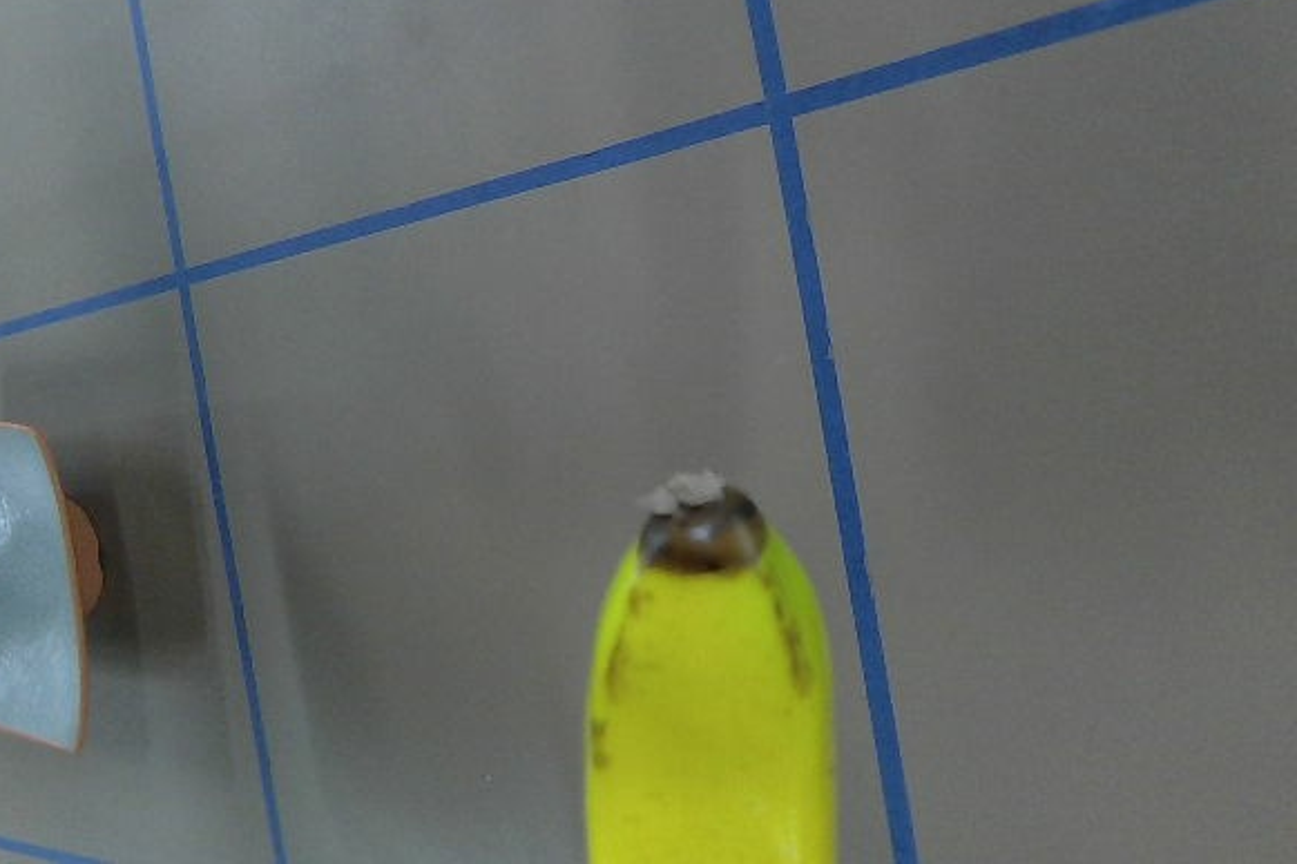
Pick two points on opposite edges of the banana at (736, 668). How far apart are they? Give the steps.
True span ≈ 3.1 cm
Opposite edges: (592, 668), (829, 668)
Span in pixels = 829 − 592 = 237 px
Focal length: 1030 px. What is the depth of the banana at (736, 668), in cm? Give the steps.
Distance from the camera = focal length × true span / span in pixels = 1030 × 3.1 / 237 = 13.5 cm
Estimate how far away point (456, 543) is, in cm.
54.1
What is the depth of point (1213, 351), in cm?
35.1
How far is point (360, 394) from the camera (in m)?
0.570
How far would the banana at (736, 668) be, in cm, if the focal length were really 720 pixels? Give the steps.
Distance from the camera = focal length × true span / span in pixels = 720 × 3.1 / 237 = 9.4 cm
